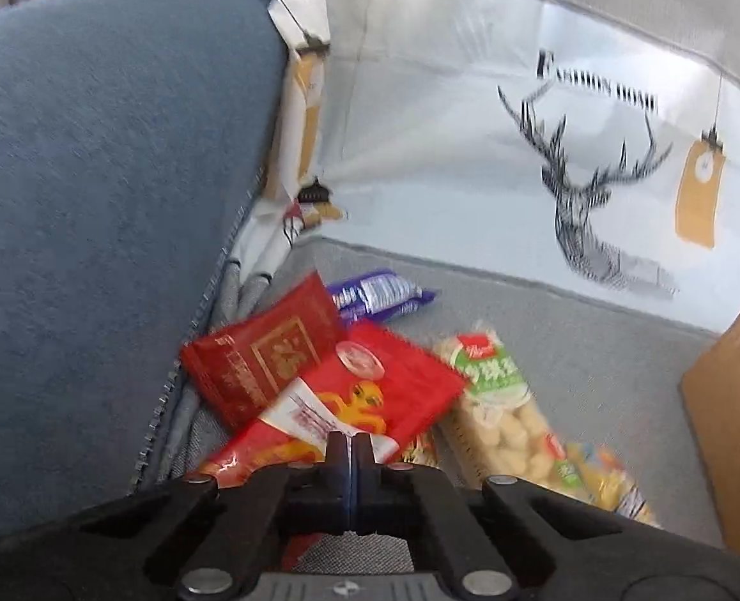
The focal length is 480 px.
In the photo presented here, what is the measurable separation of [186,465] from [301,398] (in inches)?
2.31

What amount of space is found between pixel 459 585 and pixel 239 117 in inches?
9.13

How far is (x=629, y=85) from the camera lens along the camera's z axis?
1.226 feet

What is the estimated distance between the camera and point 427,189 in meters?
0.39

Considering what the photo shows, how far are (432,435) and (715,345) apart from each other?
8.09 inches

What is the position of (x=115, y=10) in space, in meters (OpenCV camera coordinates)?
(-0.108, -0.130, 0.159)

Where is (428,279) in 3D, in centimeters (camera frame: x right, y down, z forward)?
(3.8, -1.4, 31.0)

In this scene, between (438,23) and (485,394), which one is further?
(438,23)

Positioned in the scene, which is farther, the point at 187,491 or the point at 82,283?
the point at 82,283

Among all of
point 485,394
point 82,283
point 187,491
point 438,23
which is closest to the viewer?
point 187,491

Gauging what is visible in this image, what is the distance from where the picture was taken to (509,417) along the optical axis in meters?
0.20

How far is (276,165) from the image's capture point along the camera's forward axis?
30.6 centimetres

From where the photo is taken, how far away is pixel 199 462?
0.614 ft

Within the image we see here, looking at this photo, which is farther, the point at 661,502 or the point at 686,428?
the point at 686,428

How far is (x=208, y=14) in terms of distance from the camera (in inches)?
8.54

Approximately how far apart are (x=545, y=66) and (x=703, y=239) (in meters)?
0.25

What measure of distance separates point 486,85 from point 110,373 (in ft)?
1.24

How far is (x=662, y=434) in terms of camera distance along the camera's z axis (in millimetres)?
248

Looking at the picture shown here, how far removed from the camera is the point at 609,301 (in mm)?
334

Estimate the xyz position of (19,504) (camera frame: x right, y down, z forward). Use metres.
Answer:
(-0.072, 0.041, 0.072)

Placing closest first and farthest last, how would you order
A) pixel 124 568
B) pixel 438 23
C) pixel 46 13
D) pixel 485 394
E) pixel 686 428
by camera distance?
pixel 124 568 < pixel 46 13 < pixel 485 394 < pixel 686 428 < pixel 438 23

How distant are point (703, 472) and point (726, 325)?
0.19 meters

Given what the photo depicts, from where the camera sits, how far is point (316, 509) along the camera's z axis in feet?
0.29
